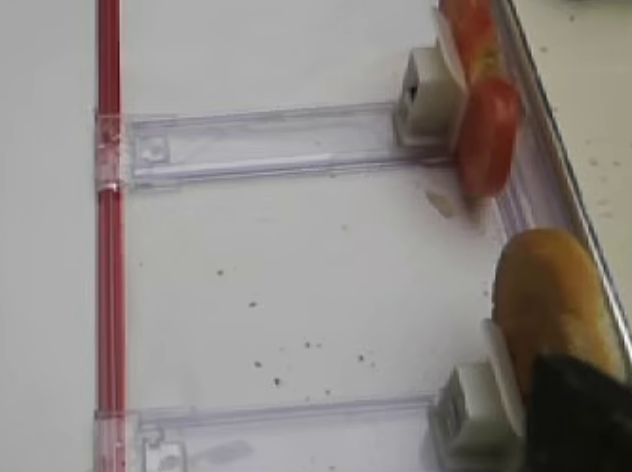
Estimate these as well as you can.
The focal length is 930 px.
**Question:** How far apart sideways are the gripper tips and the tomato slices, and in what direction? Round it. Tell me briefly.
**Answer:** 10cm to the right.

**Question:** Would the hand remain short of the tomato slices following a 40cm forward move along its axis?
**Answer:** no

